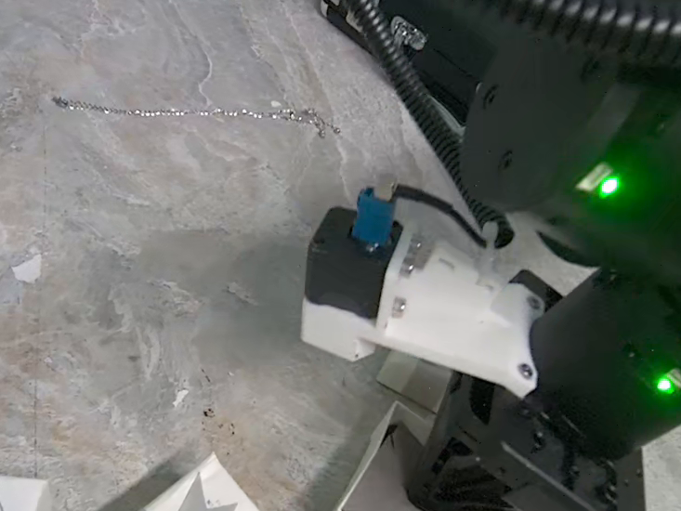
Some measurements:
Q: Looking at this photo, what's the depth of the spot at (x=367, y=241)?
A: 0.233 metres
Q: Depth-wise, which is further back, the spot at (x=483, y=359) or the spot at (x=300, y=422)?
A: the spot at (x=300, y=422)
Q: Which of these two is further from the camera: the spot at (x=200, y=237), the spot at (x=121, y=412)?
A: the spot at (x=200, y=237)
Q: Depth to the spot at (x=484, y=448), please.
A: 0.216 metres
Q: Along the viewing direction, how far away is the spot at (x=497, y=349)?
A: 0.224 metres
